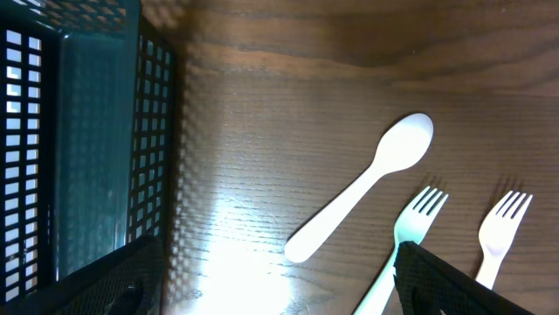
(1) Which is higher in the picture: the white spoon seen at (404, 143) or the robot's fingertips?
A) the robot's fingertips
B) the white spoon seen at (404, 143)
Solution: B
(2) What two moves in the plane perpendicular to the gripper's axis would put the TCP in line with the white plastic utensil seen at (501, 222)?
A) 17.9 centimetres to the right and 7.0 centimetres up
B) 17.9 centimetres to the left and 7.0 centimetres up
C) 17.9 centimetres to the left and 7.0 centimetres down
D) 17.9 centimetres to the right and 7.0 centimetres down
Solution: D
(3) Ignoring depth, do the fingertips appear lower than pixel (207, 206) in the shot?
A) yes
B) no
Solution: A
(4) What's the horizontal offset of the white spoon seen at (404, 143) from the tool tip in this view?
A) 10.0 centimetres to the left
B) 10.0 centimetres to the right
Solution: B
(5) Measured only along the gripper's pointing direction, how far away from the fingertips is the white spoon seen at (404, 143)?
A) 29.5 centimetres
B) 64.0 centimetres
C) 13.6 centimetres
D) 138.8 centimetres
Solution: C
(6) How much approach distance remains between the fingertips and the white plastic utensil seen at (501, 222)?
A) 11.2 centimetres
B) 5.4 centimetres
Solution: A
